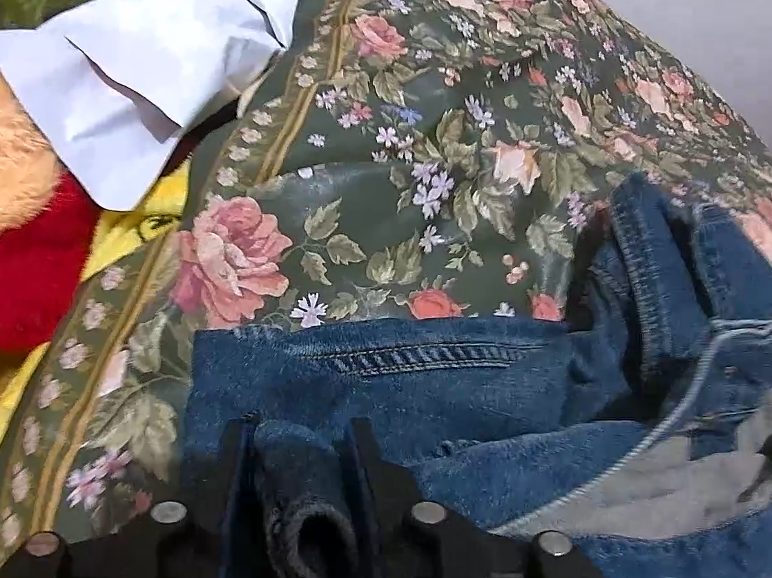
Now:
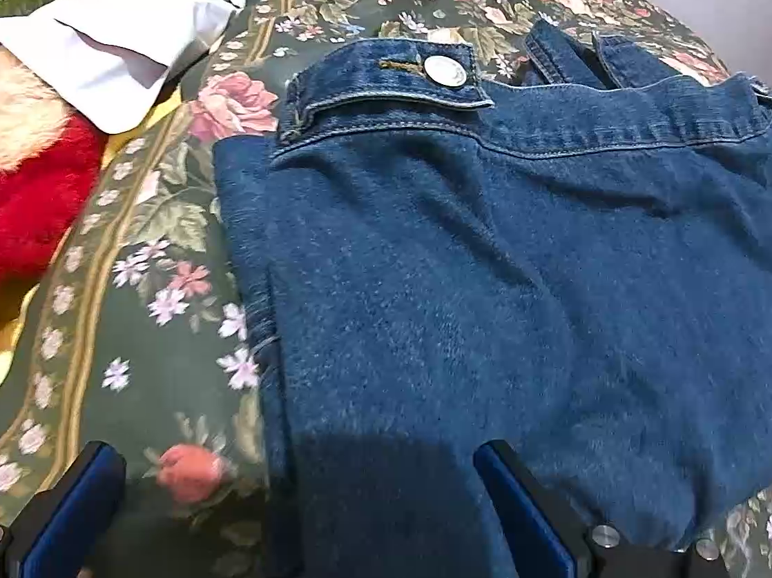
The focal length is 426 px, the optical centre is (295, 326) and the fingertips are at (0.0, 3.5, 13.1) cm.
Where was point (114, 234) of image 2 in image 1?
[73, 430]
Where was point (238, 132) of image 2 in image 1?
[232, 300]
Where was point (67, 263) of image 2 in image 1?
[25, 439]
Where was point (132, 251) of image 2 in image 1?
[91, 458]
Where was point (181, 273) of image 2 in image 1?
[139, 507]
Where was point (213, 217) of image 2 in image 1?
[182, 436]
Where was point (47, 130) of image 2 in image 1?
[33, 195]
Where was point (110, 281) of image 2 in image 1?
[64, 496]
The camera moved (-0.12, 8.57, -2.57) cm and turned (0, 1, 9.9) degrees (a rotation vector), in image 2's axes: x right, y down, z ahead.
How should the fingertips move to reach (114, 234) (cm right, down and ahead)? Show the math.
Same point in image 1: (73, 430)
Lens distortion: too large to triangulate
Depth by eye ≈ 15.5 cm
Right of the camera ≈ -7.1 cm
Down from the camera ≈ -3.6 cm
From the fingertips = (right, down, depth) - fingertips = (-7.1, -3.6, 15.5) - (0.0, 3.5, 13.1) = (-7.1, -7.1, 2.4) cm
Would closing now pinch that exact spot? no
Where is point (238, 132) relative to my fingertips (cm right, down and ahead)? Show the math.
Same point in image 1: (232, 300)
Lens distortion: too large to triangulate
Depth by eye ≈ 18.7 cm
Right of the camera ≈ -2.7 cm
Down from the camera ≈ -9.3 cm
From the fingertips = (right, down, depth) - fingertips = (-2.7, -9.3, 18.7) - (0.0, 3.5, 13.1) = (-2.7, -12.8, 5.6) cm
Would closing now pinch that exact spot? no
